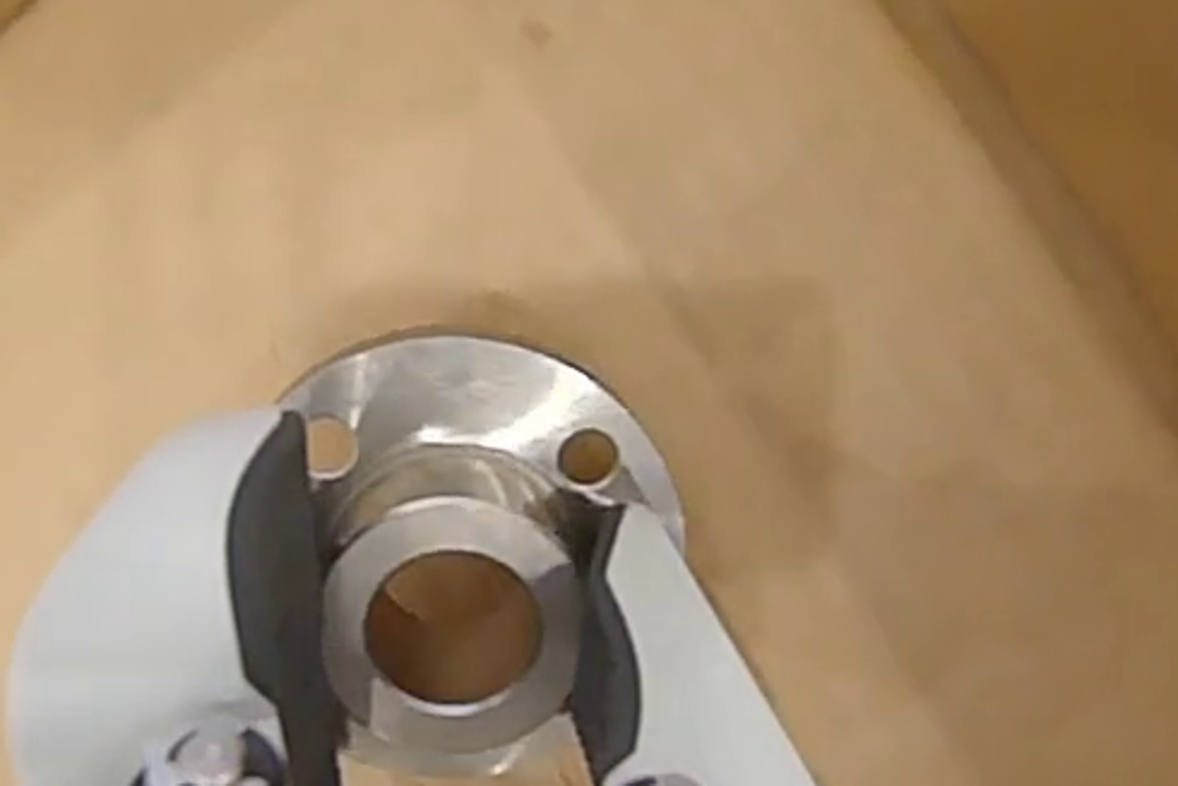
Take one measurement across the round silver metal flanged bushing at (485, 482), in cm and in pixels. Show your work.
Physical span ≈ 5.0 cm
Edge pixels: (463, 335), (527, 751)
Apparent span = √((527 - 463)² + (751 - 335)²) = 421 px
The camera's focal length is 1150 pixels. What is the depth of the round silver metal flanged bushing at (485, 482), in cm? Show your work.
Distance from the camera = focal length · physical span / apparent span = 1150 · 5.0 / 421 = 13.7 cm
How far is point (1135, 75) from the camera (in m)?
0.096
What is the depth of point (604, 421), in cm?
13.5
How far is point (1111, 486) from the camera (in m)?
0.130
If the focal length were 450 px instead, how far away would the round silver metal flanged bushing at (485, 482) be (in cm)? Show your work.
Distance from the camera = focal length · physical span / apparent span = 450 · 5.0 / 421 = 5.3 cm
